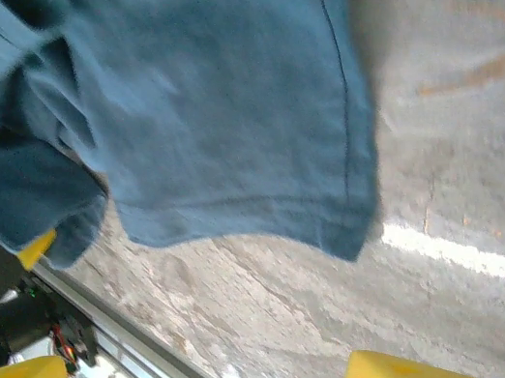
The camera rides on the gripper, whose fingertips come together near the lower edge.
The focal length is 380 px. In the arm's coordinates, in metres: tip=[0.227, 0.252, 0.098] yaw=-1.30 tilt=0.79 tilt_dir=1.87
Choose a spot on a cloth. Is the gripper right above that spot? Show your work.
Cloth: at (219, 109)
Where the gripper would land: (349, 257)
Offset right in the image ~ -0.051 m
Offset up in the image ~ 0.052 m
Image right, in the arm's axes = (cos(yaw), sin(yaw)) = (cos(-1.30), sin(-1.30)) = (0.267, -0.964)
Image up, in the arm's axes = (-sin(yaw), cos(yaw)) = (0.964, 0.267)
Move = offset right * image right + offset up * image up = -0.051 * (0.267, -0.964) + 0.052 * (0.964, 0.267) = (0.037, 0.063) m
New position = tip + move = (0.227, 0.252) + (0.037, 0.063) = (0.264, 0.315) m
Length of the move = sqrt(0.037**2 + 0.063**2) = 0.073 m
Lined up (within 0.02 m)? 0.073 >= 0.02, so no
